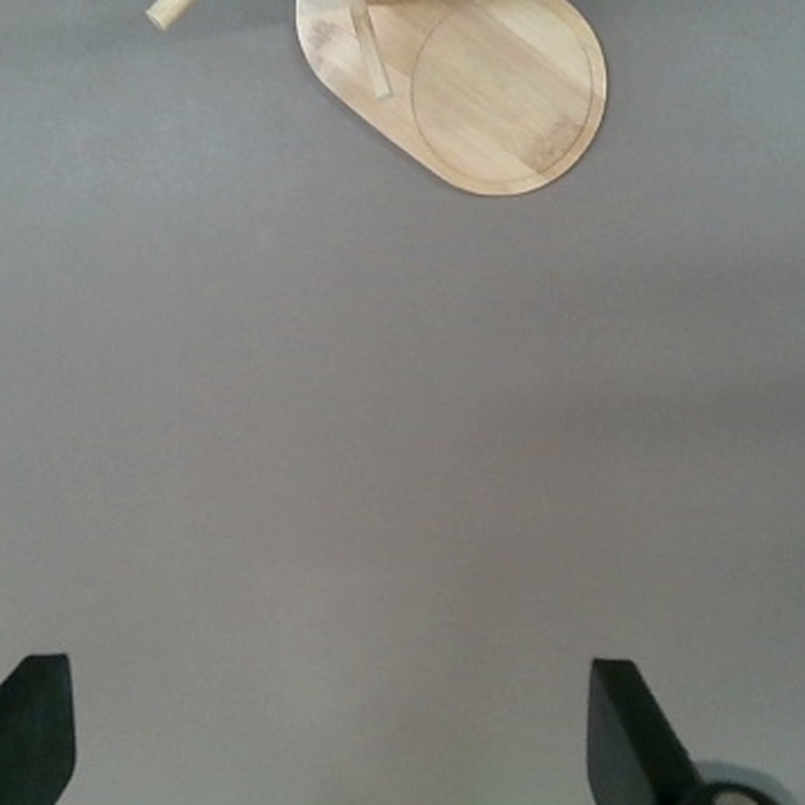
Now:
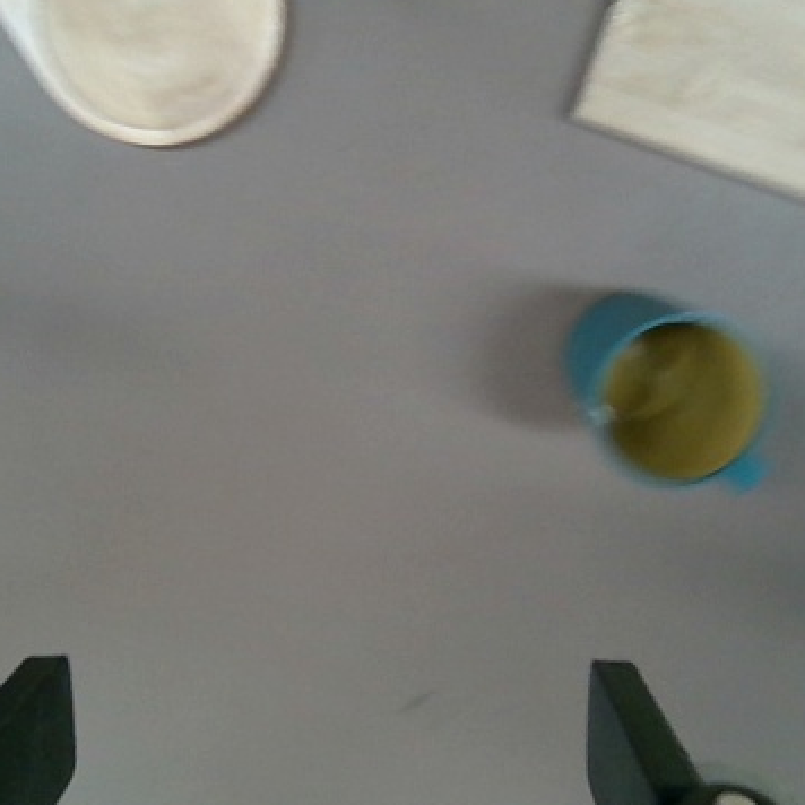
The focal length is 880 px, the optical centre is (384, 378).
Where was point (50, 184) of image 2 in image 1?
[456, 250]
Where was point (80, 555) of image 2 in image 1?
[559, 533]
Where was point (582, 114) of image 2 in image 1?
out of view
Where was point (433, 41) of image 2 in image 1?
[718, 28]
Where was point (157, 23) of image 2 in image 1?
[508, 98]
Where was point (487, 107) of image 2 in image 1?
[776, 60]
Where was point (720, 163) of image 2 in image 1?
out of view
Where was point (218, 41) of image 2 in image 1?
[559, 93]
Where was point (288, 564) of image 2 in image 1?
[729, 478]
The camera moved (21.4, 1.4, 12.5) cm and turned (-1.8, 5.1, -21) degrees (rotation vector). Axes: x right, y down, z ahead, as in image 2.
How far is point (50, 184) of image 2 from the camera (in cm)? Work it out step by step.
In image 1: (456, 250)
Lens distortion: small
With the camera's turn undone = (456, 250) rotated by (1.8, -5.1, 21) degrees = (425, 243)
Disparity in x = 425 - 50 = 375 px
Pixels from centre = 425 - 384 = 41 px
Depth = (focal length * move right - pixels from centre * move ahead) / disparity = (880 * 21.4 - 41 * 12.5) / 375 = (18832 - 512.5) / 375 = 18319.5 / 375 = 48.9 cm
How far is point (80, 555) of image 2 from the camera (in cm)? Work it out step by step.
In image 1: (559, 533)
Lens distortion: small
With the camera's turn undone = (559, 533) rotated by (1.8, -5.1, 21) degrees = (419, 541)
Disparity in x = 419 - 80 = 339 px
Pixels from centre = 419 - 384 = 35 px
Depth = (focal length * move right - pixels from centre * move ahead) / disparity = (880 * 21.4 - 35 * 12.5) / 339 = (18832 - 437.5) / 339 = 18394.5 / 339 = 54.3 cm
